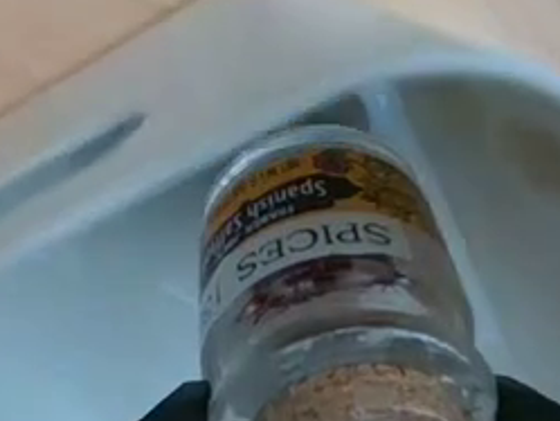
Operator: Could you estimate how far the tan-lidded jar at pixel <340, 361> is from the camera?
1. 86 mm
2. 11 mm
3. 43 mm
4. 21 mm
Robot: 1
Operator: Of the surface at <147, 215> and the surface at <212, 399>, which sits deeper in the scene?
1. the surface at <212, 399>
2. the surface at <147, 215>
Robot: 2
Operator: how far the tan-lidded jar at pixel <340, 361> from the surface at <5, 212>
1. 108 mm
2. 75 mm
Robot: 2
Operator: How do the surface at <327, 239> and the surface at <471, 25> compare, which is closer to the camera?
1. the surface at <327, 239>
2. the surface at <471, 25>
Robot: 1
